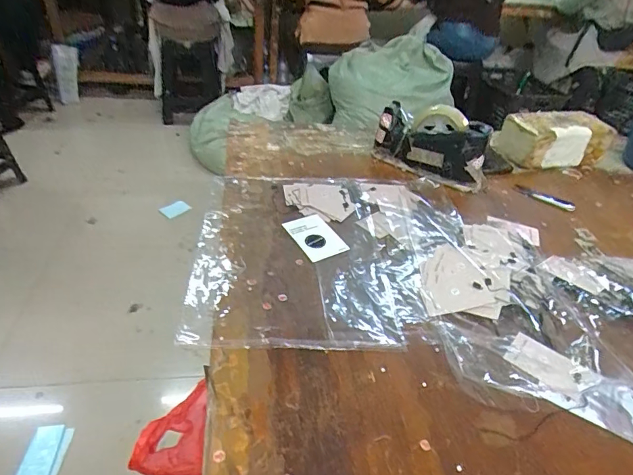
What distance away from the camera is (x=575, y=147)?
32.99 inches

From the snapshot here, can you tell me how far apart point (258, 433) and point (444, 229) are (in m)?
0.411

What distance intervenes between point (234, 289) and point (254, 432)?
0.186 metres

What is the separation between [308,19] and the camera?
182.5 cm

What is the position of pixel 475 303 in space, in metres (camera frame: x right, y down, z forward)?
(0.193, 0.080, 0.527)

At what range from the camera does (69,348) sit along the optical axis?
1.483 metres

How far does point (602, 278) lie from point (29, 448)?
4.141ft

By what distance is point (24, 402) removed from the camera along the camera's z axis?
1146 millimetres

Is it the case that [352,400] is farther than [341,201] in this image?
No

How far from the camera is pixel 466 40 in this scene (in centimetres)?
215.6

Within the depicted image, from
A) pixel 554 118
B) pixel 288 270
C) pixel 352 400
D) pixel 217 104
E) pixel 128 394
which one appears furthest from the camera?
pixel 217 104

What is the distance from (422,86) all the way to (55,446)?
1861 mm

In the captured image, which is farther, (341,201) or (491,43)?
(491,43)

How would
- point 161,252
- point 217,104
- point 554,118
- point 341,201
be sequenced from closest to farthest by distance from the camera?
point 341,201 < point 554,118 < point 161,252 < point 217,104

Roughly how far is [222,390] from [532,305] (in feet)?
1.237

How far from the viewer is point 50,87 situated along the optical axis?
7.909 feet

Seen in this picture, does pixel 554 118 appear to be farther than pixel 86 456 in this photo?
No

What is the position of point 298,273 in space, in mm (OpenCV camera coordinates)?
(-23, 47, 567)

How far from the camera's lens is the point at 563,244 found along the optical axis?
671 mm

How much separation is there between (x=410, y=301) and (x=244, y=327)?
204mm

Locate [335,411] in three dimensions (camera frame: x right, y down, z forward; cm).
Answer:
(1.8, 16.5, 41.3)

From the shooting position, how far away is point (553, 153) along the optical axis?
83.3 centimetres

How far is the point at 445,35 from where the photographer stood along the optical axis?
7.115 feet
